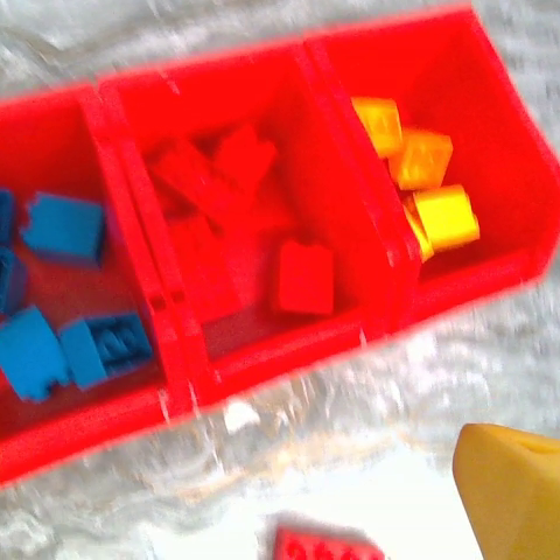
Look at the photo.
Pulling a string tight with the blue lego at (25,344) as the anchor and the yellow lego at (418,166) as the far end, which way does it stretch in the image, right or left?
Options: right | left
right
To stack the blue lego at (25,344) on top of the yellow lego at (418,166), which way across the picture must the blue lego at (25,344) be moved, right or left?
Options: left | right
right
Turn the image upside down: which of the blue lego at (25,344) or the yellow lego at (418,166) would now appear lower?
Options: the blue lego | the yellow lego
the yellow lego
